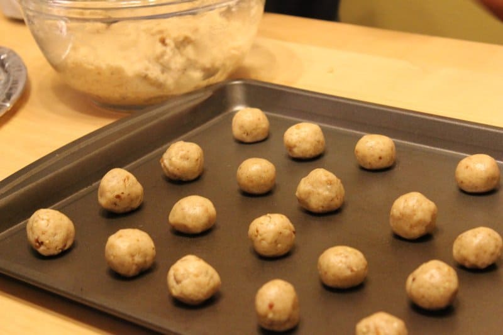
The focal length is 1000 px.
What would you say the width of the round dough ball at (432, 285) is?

3.1 cm

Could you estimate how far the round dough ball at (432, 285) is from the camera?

58.3 cm

